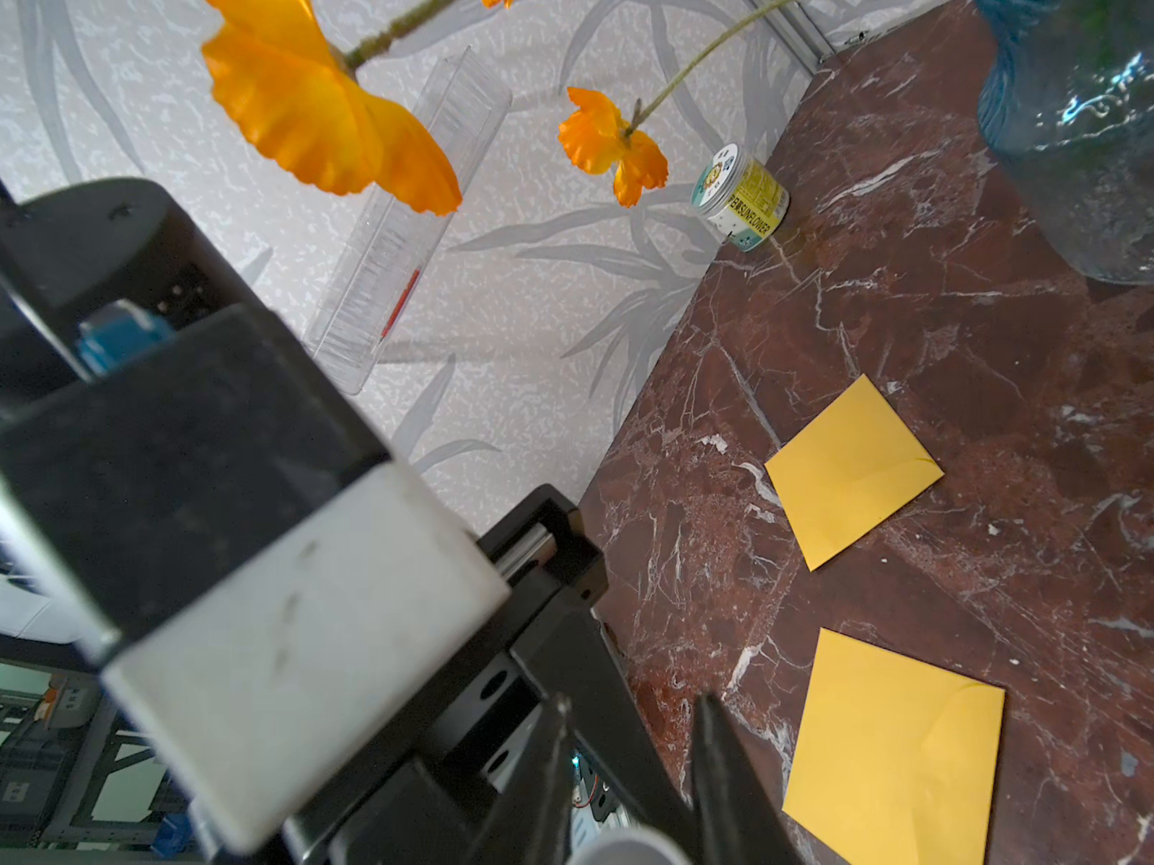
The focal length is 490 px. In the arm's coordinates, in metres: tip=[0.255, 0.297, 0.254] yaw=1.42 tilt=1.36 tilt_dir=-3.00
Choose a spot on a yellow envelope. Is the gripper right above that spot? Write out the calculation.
Yellow envelope: pixel (893, 773)
Spot straight below the gripper: (1109, 824)
Error right in the picture: about -0.085 m
Error up in the picture: about 0.029 m
Picture right, in the arm's axes = (cos(yaw), sin(yaw)) = (cos(1.42), sin(1.42)) = (0.150, 0.989)
Picture up, in the arm's axes = (-sin(yaw), cos(yaw)) = (-0.989, 0.150)
Move = error right * picture right + error up * picture up = -0.085 * (0.150, 0.989) + 0.029 * (-0.989, 0.150) = (-0.041, -0.080) m
Goal = tip + move = (0.255, 0.297) + (-0.041, -0.080) = (0.214, 0.217) m
Length of the move = sqrt((-0.041)^2 + (-0.080)^2) = 0.090 m
Lined up (within 0.02 m)? 0.090 >= 0.02, so no
